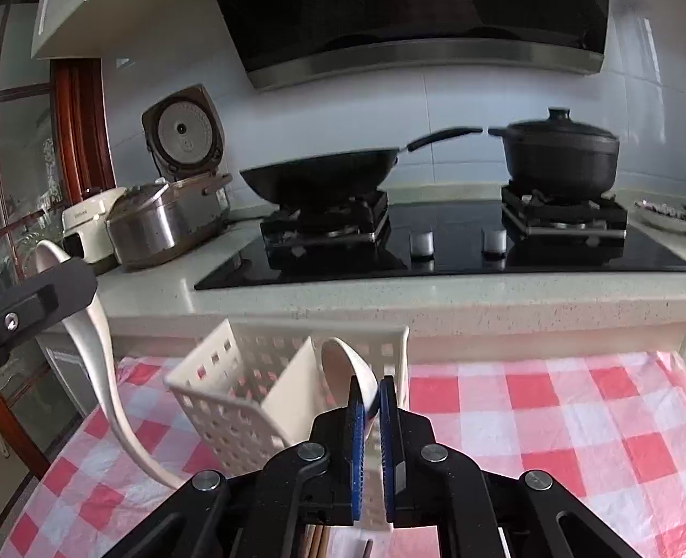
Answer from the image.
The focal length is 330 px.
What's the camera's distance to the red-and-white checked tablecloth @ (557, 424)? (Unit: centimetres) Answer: ~26.3 cm
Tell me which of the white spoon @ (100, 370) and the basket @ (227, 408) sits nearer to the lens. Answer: the white spoon
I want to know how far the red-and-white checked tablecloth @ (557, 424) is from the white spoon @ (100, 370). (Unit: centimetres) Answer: ~37.1 cm
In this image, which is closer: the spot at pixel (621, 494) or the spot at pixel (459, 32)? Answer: the spot at pixel (621, 494)
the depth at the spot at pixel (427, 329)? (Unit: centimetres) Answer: ~35.2 cm
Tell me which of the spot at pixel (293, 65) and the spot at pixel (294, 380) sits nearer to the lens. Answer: the spot at pixel (294, 380)
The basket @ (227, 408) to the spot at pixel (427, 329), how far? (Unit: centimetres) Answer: ~23.6 cm
